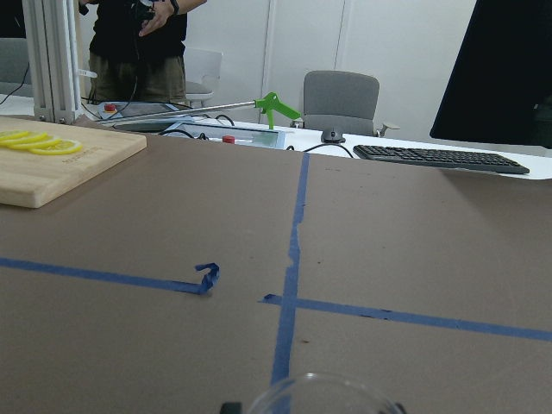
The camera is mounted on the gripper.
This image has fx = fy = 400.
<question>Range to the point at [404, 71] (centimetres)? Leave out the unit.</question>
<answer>239</answer>
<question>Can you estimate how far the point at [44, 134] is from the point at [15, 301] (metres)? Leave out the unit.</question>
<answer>0.30</answer>
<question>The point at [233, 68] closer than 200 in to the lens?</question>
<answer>yes</answer>
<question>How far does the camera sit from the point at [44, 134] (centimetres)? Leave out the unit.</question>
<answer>48</answer>
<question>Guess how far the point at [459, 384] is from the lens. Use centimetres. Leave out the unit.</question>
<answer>22</answer>
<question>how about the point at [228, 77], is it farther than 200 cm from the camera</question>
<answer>yes</answer>
